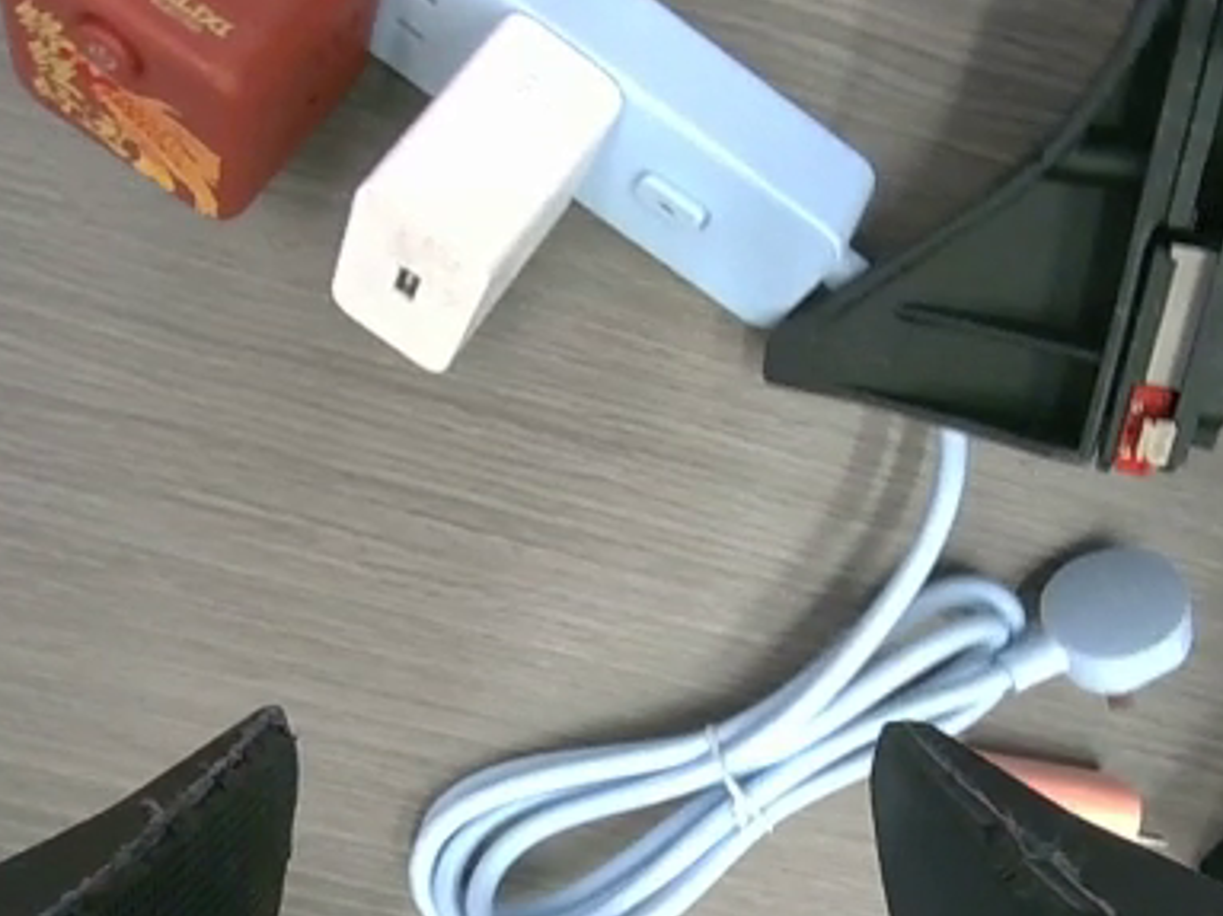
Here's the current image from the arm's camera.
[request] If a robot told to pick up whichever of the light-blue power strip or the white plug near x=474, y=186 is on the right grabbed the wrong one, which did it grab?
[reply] The white plug
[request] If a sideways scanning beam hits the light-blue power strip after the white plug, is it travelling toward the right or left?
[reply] Right
